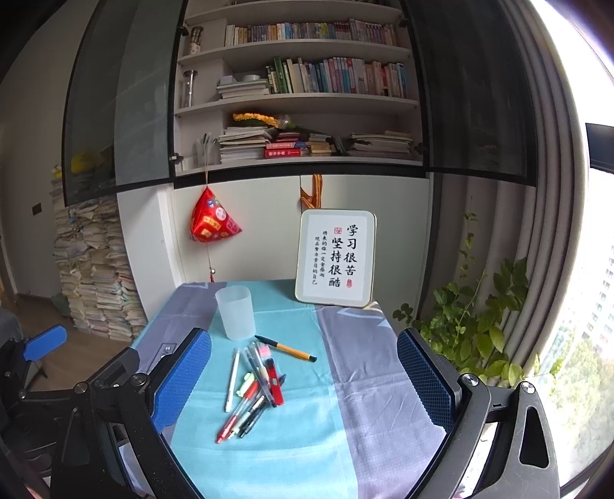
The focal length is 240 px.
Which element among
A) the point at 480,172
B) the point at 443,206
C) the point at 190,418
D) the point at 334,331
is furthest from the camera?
the point at 443,206

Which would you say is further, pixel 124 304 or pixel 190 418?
pixel 124 304

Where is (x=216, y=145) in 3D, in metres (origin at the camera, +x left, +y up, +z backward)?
(0.356, 0.469, -0.818)

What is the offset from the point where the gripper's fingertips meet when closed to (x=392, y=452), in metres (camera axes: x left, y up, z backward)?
(-0.112, -0.211, -0.090)

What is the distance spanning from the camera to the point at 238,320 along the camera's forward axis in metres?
0.446

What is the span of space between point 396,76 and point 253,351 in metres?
1.204

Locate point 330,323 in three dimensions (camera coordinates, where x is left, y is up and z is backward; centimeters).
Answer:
(-5.7, -13.6, -51.1)

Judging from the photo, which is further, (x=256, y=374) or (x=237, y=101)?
(x=237, y=101)

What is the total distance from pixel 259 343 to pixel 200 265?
2.005 feet

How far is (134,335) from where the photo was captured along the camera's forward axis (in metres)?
1.084

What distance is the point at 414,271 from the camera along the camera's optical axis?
97.4cm

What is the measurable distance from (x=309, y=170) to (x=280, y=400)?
0.754 metres

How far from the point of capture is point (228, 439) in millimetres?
247

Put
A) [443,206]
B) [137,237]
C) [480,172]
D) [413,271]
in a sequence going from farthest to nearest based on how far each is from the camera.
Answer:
[413,271] > [443,206] > [137,237] > [480,172]

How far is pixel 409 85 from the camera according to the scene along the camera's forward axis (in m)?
0.759

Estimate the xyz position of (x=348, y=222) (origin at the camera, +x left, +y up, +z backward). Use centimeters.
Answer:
(-10.9, 9.9, -58.1)

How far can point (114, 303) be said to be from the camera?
3.335ft

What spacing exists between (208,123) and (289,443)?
1.055m

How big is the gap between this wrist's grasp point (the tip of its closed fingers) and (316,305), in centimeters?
46.0

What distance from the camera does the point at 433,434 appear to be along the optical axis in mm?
229

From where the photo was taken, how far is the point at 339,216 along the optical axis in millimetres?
588

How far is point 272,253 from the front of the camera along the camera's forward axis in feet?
3.003

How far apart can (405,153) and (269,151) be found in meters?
0.584

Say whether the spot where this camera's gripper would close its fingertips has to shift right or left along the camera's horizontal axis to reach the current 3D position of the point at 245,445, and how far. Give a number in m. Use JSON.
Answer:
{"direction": "left", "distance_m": 0.081}

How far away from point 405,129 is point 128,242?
1.346 metres

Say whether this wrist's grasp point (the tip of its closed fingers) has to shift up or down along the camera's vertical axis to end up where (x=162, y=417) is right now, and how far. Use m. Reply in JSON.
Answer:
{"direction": "down", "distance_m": 0.020}

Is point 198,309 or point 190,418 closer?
point 190,418
